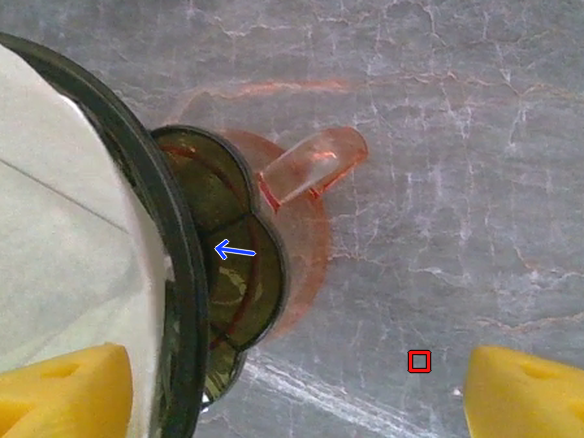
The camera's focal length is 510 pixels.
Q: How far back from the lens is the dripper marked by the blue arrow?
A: Looks like 0.160 m.
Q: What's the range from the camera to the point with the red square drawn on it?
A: Close to 0.241 m.
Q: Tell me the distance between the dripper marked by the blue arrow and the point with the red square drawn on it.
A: 0.129 m
